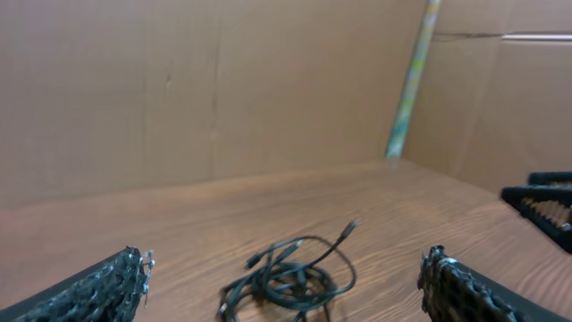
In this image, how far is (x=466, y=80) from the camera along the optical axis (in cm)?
90.0

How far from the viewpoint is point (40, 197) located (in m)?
0.51

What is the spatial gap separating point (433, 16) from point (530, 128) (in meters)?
0.47

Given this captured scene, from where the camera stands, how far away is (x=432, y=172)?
3.171 ft

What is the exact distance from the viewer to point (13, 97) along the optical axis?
44.9 centimetres

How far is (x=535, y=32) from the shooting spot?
75.6 centimetres

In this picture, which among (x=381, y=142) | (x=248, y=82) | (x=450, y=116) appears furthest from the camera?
(x=381, y=142)

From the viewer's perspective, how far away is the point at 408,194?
75.4cm

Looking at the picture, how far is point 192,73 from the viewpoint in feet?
1.95

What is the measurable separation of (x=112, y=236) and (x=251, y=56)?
1.489 ft

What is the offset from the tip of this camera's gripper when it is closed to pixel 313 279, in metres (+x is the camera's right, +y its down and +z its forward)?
(0.038, 0.132, 0.313)

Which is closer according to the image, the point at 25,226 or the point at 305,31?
the point at 25,226

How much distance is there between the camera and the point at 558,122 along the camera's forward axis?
2.409 feet

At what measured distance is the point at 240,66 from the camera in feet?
2.14

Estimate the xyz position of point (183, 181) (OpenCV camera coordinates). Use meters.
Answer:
(-0.235, 0.045, 0.659)

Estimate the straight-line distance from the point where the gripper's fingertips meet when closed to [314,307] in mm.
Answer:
280

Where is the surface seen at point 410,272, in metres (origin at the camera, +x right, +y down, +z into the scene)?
(0.196, 0.175, 0.457)

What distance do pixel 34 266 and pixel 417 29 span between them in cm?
113.1

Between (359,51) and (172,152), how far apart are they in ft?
1.94

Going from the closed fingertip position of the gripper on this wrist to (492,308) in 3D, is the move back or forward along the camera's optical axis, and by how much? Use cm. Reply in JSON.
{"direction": "back", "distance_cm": 2.9}

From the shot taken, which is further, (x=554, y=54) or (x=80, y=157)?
(x=554, y=54)

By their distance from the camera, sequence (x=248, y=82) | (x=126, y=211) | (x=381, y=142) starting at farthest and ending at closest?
1. (x=381, y=142)
2. (x=248, y=82)
3. (x=126, y=211)

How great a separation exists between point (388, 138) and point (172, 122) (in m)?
0.77

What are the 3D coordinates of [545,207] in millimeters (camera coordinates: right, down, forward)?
(265, 48, 295)

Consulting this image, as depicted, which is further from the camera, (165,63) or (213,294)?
(165,63)

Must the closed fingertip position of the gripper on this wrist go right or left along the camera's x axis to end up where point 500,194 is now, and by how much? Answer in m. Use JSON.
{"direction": "right", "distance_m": 0.243}

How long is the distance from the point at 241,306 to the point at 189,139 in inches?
15.53
